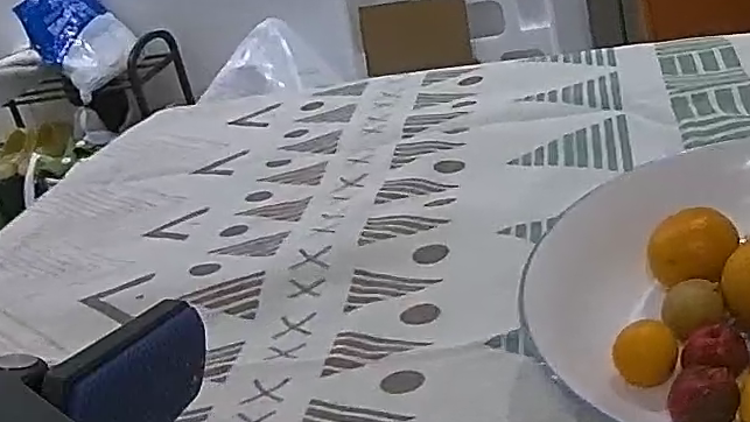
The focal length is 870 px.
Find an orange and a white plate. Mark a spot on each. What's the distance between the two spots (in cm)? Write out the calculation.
Orange: at (688, 244), depth ≈ 34.9 cm
White plate: at (584, 286), depth ≈ 35.3 cm
Gap across the image ≈ 4.6 cm
Depth gap = 35.3 − 34.9 = 0.4 cm
Distance = √(gap across the image² + depth gap²) = √(4.6² + 0.4²) = 4.6 cm
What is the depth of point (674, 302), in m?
0.33
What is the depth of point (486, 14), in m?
1.91
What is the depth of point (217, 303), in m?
0.43
